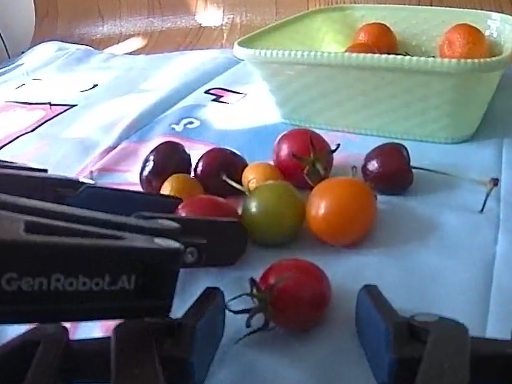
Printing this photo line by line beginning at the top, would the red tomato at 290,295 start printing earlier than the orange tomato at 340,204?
No
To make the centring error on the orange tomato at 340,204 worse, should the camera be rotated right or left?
Left
